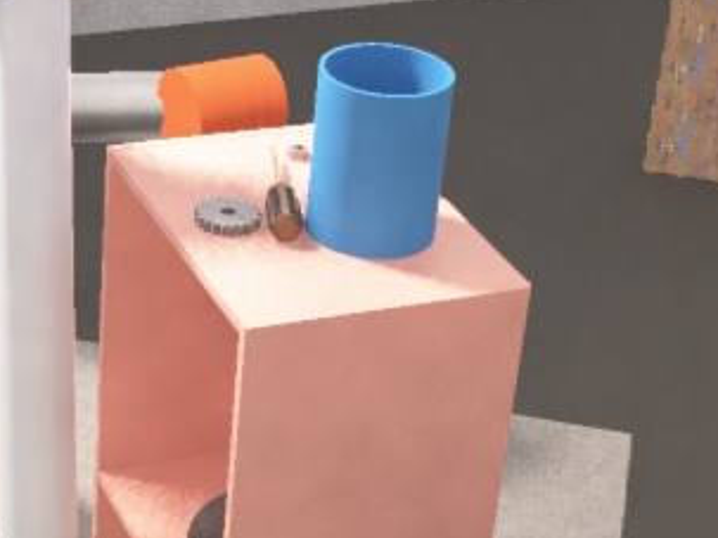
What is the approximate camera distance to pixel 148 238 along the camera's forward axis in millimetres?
1368

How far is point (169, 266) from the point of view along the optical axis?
1386mm

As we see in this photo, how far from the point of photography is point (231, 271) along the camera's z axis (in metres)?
1.199

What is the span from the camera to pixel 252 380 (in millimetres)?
1161

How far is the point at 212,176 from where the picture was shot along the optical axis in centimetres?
130.6

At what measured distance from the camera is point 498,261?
124.0 cm

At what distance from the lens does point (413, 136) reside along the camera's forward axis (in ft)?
3.916

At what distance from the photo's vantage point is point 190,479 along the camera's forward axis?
144.5 centimetres
